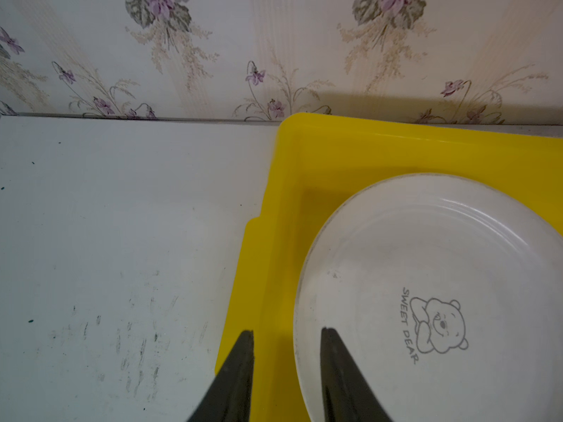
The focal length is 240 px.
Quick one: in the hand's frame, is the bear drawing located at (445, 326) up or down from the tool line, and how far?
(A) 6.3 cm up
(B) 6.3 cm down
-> (B)
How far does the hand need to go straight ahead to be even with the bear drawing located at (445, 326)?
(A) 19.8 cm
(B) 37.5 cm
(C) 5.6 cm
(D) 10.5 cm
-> (C)
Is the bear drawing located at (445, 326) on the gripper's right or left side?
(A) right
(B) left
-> (A)
